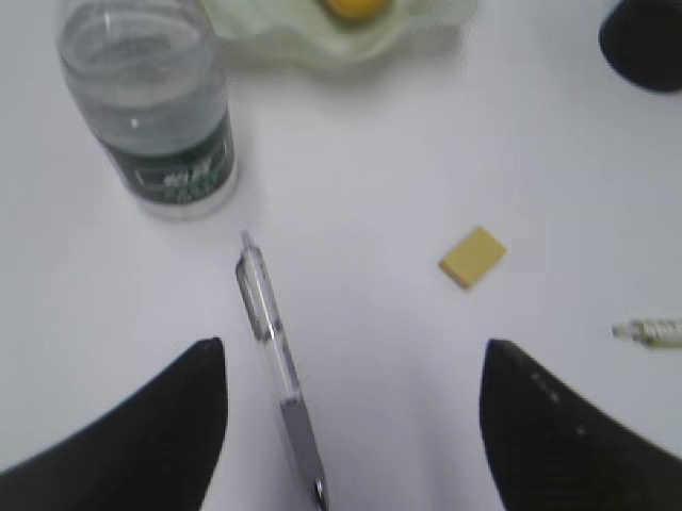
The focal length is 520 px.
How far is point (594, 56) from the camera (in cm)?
36.3
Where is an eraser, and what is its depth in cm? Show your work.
Position in the image: (480, 252)
Edge pixels: (452, 277), (494, 237)
Size in the image = √((494 − 452)² + (277 − 237)²) = 58 px
True size ≈ 3.3 cm
Depth = focal length × true size / size in the image = 520 × 3.3 / 58 = 29.6 cm
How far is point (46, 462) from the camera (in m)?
0.072
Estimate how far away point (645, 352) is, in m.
0.288
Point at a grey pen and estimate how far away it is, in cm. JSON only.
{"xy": [252, 272], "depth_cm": 27.4}
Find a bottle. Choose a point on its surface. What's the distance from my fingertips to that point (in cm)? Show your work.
Where the fingertips would meet: at (350, 374), depth ≈ 12.0 cm
Bottle: at (145, 77), depth ≈ 18.9 cm
Ahead = object depth − fingertip depth = 18.9 − 12.0 = 6.9 cm
Right of the fingertips ≈ -7.2 cm
Down from the fingertips ≈ -8.9 cm
Total distance = √(ahead² + right² + down²) = √(6.9² + (-7.2)² + (-8.9)²) = 13.4 cm
